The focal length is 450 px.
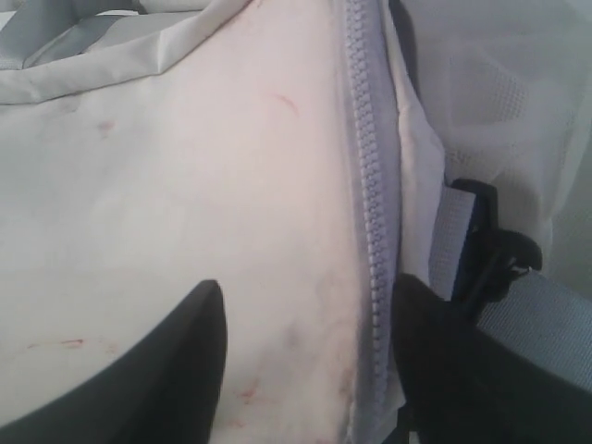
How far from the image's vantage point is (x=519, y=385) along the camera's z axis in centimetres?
6.9

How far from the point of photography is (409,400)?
0.11 meters

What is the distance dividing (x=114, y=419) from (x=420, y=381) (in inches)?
2.44

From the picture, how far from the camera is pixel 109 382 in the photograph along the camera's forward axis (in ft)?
0.25

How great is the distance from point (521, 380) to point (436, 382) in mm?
19

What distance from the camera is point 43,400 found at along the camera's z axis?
21.0 cm

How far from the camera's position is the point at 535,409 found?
6.1 centimetres

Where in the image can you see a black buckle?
(489,250)

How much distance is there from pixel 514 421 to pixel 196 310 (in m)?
0.06

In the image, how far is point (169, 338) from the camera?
0.292ft

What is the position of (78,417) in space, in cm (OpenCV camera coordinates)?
(-3.0, 3.0, 6.4)

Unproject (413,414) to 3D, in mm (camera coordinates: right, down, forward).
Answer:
(27, 48, 104)

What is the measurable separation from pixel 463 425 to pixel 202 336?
0.175 ft

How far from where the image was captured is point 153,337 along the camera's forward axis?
91 mm

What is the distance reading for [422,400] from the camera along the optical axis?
96mm
